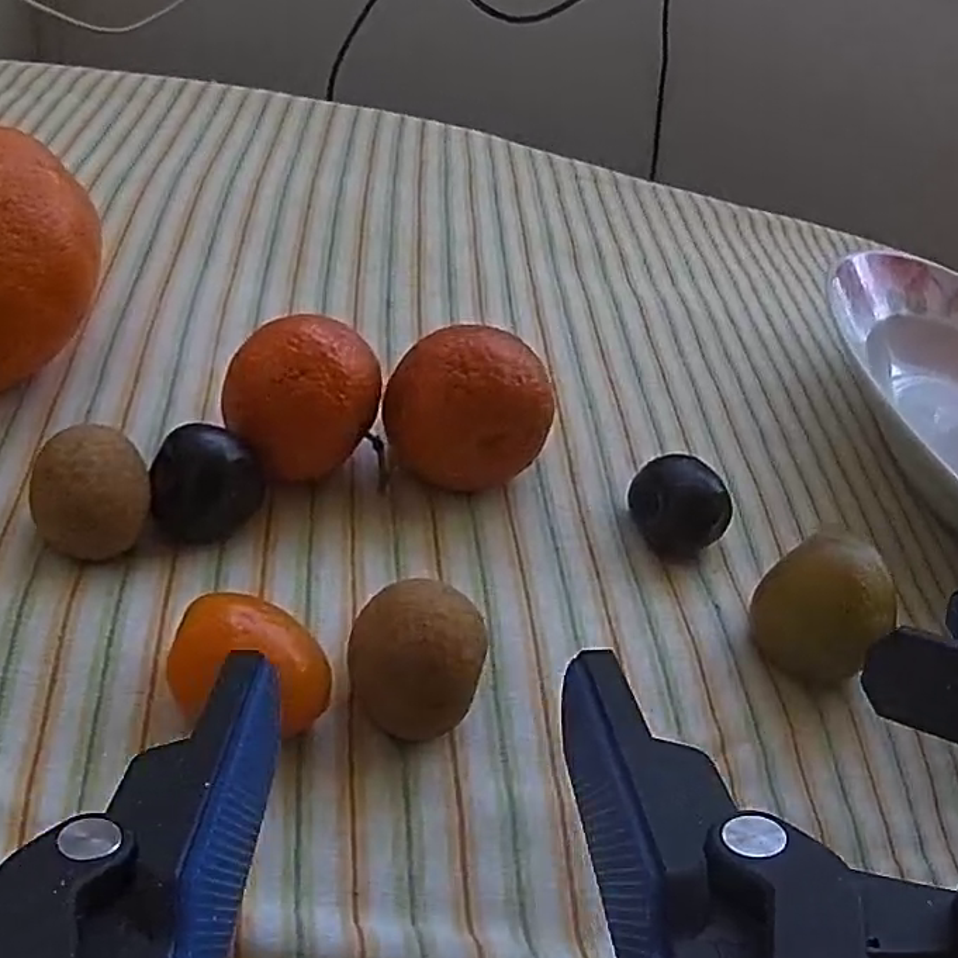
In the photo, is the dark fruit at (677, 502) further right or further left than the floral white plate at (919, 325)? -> Left.
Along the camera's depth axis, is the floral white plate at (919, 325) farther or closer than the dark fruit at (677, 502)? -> Farther.
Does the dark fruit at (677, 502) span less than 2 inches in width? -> Yes.
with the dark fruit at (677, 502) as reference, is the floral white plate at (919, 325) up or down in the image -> Up.
